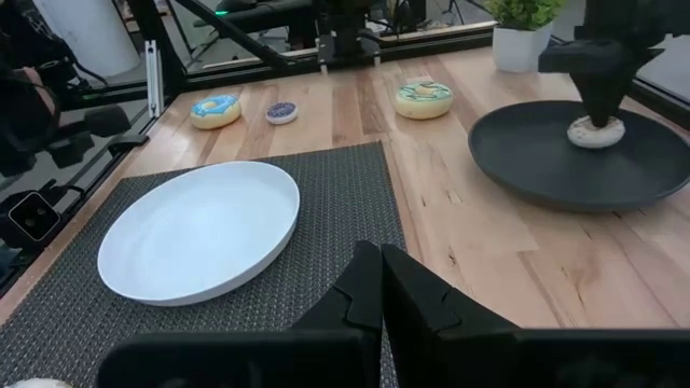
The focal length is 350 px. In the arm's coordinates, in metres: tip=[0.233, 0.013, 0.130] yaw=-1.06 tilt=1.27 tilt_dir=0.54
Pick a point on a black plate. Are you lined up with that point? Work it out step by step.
Black plate: at (647, 162)
Going straight down, the gripper lands: below the image
Error right in the image ≈ 0.269 m
Error up in the image ≈ 0.215 m
Image right, in the arm's axes = (cos(yaw), sin(yaw)) = (cos(-1.06), sin(-1.06)) = (0.489, -0.872)
Image up, in the arm's axes = (-sin(yaw), cos(yaw)) = (0.872, 0.489)
Move = error right × image right + error up × image up = 0.269 × (0.489, -0.872) + 0.215 × (0.872, 0.489) = (0.319, -0.129) m
New position = tip + move = (0.233, 0.013) + (0.319, -0.129) = (0.552, -0.116) m
Distance to move = √(0.319² + (-0.129)²) = 0.344 m
Lined up (within 0.02 m)? 0.344 ≥ 0.02, so no
